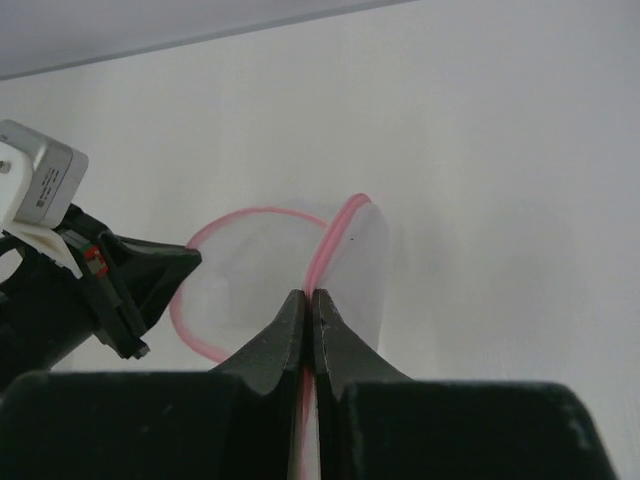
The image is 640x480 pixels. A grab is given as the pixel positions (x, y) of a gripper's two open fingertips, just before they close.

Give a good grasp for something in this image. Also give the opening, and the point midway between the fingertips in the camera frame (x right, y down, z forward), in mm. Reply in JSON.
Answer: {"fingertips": [[260, 224], [295, 203]], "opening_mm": 47, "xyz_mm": [-49, -34, 457]}

